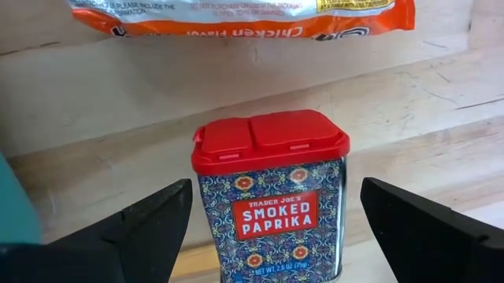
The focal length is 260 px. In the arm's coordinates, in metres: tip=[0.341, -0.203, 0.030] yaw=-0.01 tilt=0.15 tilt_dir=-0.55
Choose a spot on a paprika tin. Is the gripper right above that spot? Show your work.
Paprika tin: pixel (268, 196)
Where the gripper would land: (277, 188)
Gap right in the image ≈ -0.004 m
Gap up in the image ≈ -0.003 m
Image right, in the arm's axes = (cos(yaw), sin(yaw)) = (cos(-0.01), sin(-0.01)) = (1.000, -0.010)
Image up, in the arm's axes = (-sin(yaw), cos(yaw)) = (0.010, 1.000)
Move = gap right × image right + gap up × image up = -0.004 × (1.000, -0.010) + (-0.003) × (0.010, 1.000) = (-0.004, -0.003) m
Goal = tip + move = (0.341, -0.203) + (-0.004, -0.003) = (0.337, -0.206) m
Distance to move = √((-0.004)² + (-0.003)²) = 0.005 m
Lined up (within 0.02 m)? 0.005 < 0.02, so yes
